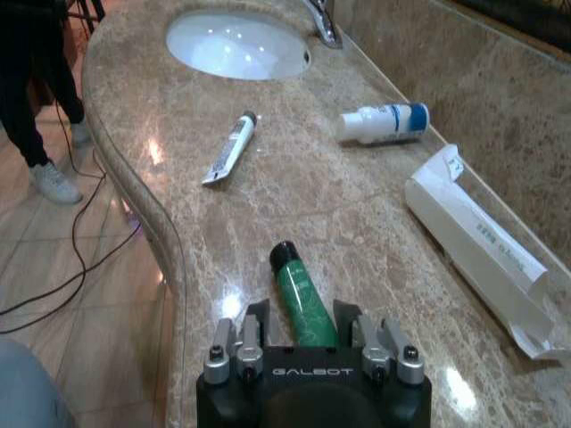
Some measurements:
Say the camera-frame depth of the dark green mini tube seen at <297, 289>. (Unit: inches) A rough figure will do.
Approx. 8in.
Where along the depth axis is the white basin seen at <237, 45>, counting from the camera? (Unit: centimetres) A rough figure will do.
Approx. 74cm.
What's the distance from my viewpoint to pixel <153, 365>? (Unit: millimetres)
Approx. 975mm.
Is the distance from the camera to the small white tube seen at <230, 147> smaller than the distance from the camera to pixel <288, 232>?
No.
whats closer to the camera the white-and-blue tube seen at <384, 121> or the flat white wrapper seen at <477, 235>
The flat white wrapper.
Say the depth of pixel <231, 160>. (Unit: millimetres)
Approx. 312mm.
